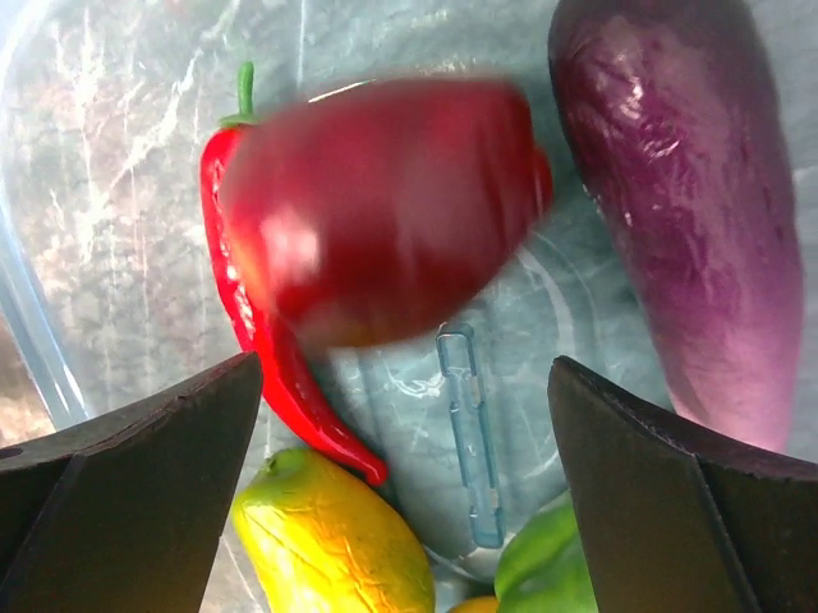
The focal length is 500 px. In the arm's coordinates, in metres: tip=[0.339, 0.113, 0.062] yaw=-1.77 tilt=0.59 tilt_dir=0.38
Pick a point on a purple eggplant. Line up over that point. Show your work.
Purple eggplant: at (666, 92)
Going straight down, the gripper lands at: (451, 304)
Offset right in the picture ≈ 0.060 m
Offset up in the picture ≈ 0.075 m
Picture right, in the arm's axes = (cos(yaw), sin(yaw)) = (cos(-1.77), sin(-1.77)) = (-0.198, -0.980)
Picture up, in the arm's axes = (-sin(yaw), cos(yaw)) = (0.980, -0.198)
Move = offset right × picture right + offset up × picture up = 0.060 × (-0.198, -0.980) + 0.075 × (0.980, -0.198) = (0.062, -0.074) m
Goal = tip + move = (0.339, 0.113) + (0.062, -0.074) = (0.401, 0.039) m
Distance to move = √(0.062² + (-0.074)²) = 0.097 m
Already lined up (within 0.02 m)? 0.097 ≥ 0.02, so no
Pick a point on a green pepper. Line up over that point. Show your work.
Green pepper: at (543, 577)
Going straight down, the gripper lands at: (451, 304)
Offset right in the picture ≈ 0.048 m
Offset up in the picture ≈ -0.076 m
Picture right, in the arm's axes = (cos(yaw), sin(yaw)) = (cos(-1.77), sin(-1.77)) = (-0.198, -0.980)
Picture up, in the arm's axes = (-sin(yaw), cos(yaw)) = (0.980, -0.198)
Move = offset right × picture right + offset up × picture up = 0.048 × (-0.198, -0.980) + (-0.076) × (0.980, -0.198) = (-0.084, -0.032) m
Goal = tip + move = (0.339, 0.113) + (-0.084, -0.032) = (0.255, 0.081) m
Distance to move = √((-0.084)² + (-0.032)²) = 0.090 m
Already lined up (within 0.02 m)? 0.090 ≥ 0.02, so no
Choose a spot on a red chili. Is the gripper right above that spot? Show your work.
Red chili: at (294, 395)
Going straight down, the gripper lands at: (451, 304)
Offset right in the picture ≈ -0.060 m
Offset up in the picture ≈ -0.041 m
Picture right, in the arm's axes = (cos(yaw), sin(yaw)) = (cos(-1.77), sin(-1.77)) = (-0.198, -0.980)
Picture up, in the arm's axes = (-sin(yaw), cos(yaw)) = (0.980, -0.198)
Move = offset right × picture right + offset up × picture up = -0.060 × (-0.198, -0.980) + (-0.041) × (0.980, -0.198) = (-0.028, 0.067) m
Goal = tip + move = (0.339, 0.113) + (-0.028, 0.067) = (0.311, 0.180) m
Distance to move = √((-0.028)² + 0.067²) = 0.073 m
Lined up (within 0.02 m)? 0.073 ≥ 0.02, so no
